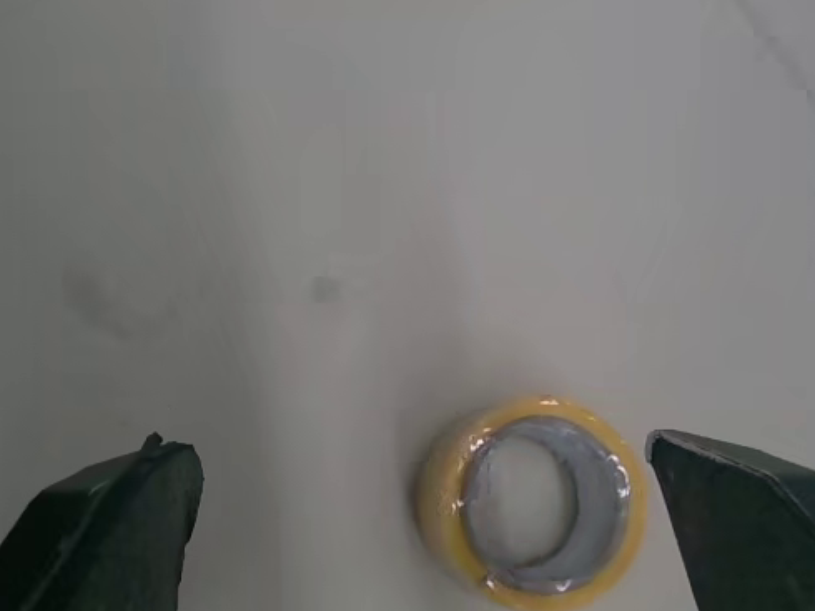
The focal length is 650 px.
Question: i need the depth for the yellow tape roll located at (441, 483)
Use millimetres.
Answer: 127 millimeters

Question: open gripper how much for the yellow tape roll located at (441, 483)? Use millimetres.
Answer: 43 millimeters

